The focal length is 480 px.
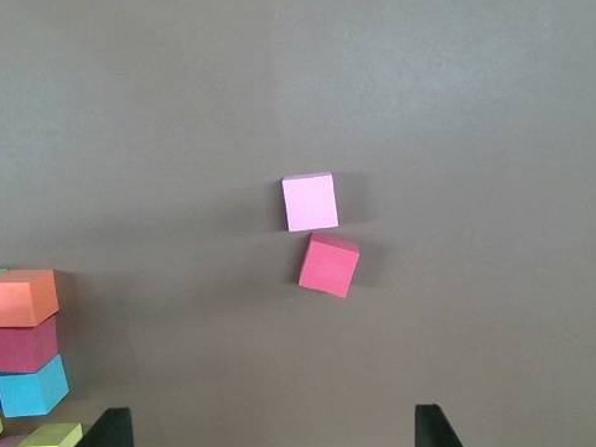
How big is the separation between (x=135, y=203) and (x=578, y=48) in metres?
0.584

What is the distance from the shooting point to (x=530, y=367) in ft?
2.134

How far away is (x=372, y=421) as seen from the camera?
67.8cm

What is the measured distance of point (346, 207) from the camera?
62.3cm

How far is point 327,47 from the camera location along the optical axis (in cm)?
58.9

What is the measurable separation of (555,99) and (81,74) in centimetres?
59.1

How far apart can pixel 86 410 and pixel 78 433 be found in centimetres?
3.4

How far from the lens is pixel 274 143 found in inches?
24.14

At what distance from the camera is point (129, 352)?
678 mm

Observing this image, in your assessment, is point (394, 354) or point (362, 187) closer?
point (362, 187)

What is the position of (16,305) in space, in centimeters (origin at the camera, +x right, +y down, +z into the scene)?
(-35.8, 10.4, 60.8)

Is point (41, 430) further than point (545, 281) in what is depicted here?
Yes

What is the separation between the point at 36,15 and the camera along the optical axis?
1.970 feet

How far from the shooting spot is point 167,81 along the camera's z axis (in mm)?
606

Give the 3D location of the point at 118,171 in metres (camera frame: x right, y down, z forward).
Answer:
(-0.234, -0.068, 0.631)

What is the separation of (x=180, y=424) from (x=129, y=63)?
19.81 inches

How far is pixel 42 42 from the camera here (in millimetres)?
606

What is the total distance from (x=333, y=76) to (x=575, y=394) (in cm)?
54.8

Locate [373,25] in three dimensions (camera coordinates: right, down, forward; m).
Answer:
(0.091, -0.238, 0.581)

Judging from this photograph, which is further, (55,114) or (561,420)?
(561,420)

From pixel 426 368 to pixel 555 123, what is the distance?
0.362 metres
